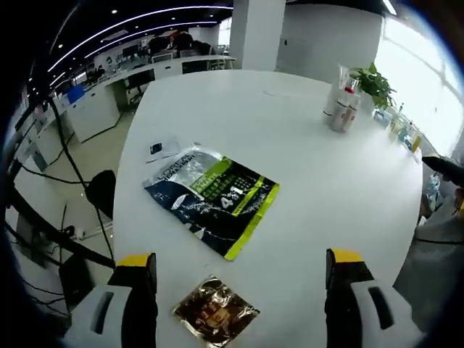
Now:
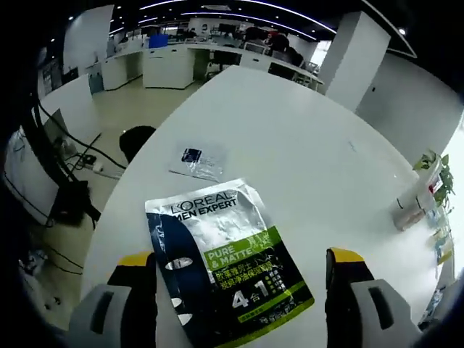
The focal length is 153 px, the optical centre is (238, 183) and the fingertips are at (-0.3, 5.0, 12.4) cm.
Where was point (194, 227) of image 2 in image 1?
[177, 178]
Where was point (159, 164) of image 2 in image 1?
[137, 164]
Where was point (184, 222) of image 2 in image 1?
[170, 180]
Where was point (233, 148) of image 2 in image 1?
[180, 133]
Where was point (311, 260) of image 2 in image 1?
[263, 162]
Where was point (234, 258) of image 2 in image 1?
[209, 181]
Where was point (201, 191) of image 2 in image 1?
[171, 161]
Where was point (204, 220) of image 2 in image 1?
[181, 172]
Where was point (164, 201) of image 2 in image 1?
[152, 177]
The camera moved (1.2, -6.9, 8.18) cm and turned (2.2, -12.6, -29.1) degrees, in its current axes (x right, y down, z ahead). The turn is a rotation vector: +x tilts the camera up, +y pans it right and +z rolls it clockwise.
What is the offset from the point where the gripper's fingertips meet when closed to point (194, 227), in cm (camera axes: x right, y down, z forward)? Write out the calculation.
Match in image 1: (177, 178)
Lens distortion: too large to triangulate
Depth by eye ≈ 13.4 cm
Right of the camera ≈ -4.1 cm
Down from the camera ≈ 4.1 cm
From the fingertips = (right, down, depth) - fingertips = (-4.1, 4.1, 13.4) - (-0.3, 5.0, 12.4) = (-3.8, -0.9, 1.0) cm
Between the fingers? maybe
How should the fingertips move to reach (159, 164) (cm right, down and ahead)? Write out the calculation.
Match in image 1: (137, 164)
Lens distortion: too large to triangulate
Depth by eye ≈ 17.0 cm
Right of the camera ≈ -9.8 cm
Down from the camera ≈ -2.3 cm
From the fingertips = (right, down, depth) - fingertips = (-9.8, -2.3, 17.0) - (-0.3, 5.0, 12.4) = (-9.5, -7.3, 4.6) cm
Between the fingers? no
